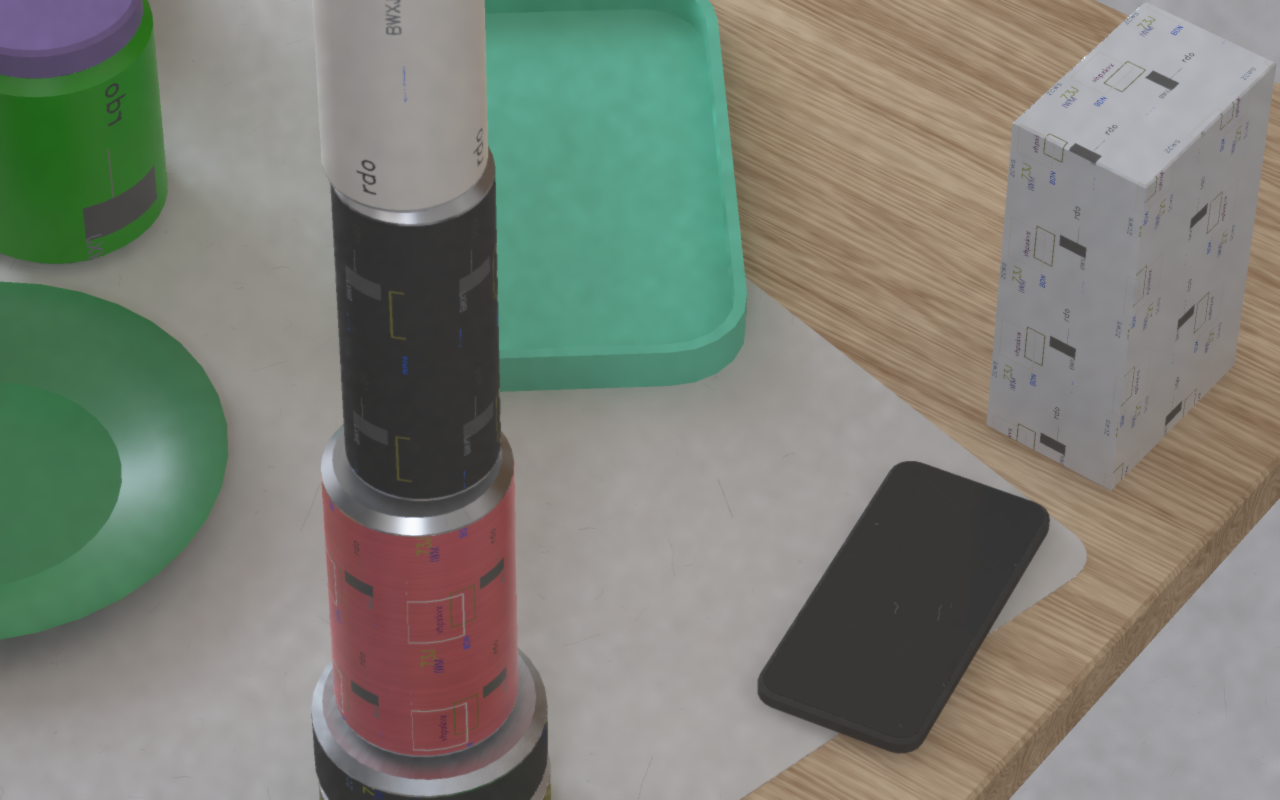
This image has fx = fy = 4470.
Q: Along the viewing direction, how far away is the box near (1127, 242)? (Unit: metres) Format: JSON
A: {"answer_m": 1.69}
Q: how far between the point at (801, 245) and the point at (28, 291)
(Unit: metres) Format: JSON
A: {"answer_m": 0.32}
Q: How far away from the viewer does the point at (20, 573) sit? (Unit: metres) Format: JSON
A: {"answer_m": 1.74}
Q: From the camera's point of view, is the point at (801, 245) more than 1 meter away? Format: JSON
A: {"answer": true}
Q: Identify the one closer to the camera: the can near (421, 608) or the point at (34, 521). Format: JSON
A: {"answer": "can near (421, 608)"}
